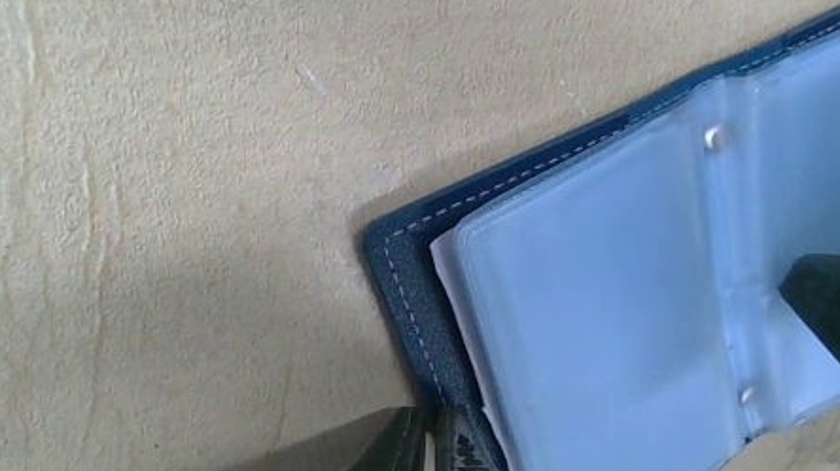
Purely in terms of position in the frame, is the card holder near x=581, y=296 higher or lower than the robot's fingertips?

Higher.

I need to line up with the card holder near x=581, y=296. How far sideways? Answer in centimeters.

3.1 centimetres right.

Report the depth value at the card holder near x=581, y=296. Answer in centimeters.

15.3 centimetres.

